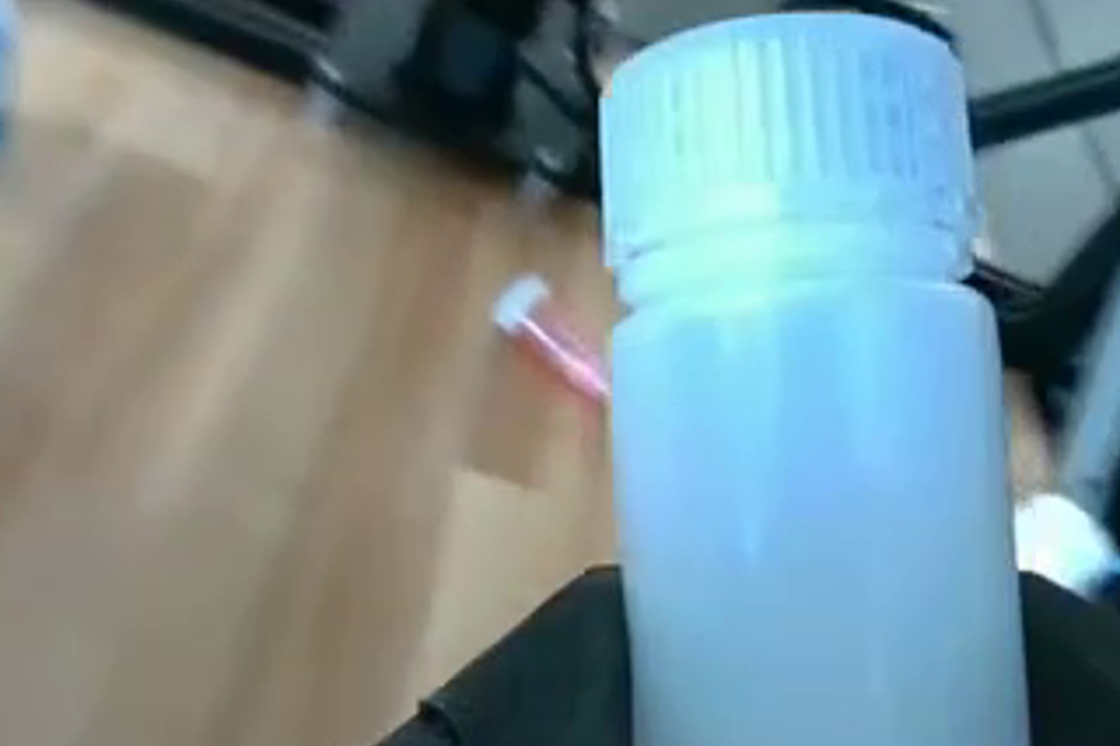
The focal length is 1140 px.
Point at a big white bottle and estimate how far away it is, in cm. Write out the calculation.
Pixel: (806, 457)
Edge pixels: (614, 438), (1005, 415)
Span in the image = √((1005 − 614)² + (438 − 415)²) = 392 px
True span ≈ 3.3 cm
Distance = focal length × true span ÷ span in the image = 1140 × 3.3 ÷ 392 = 9.6 cm
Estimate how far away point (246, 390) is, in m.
0.411
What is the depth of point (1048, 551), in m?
0.435
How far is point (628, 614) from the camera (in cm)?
9.6
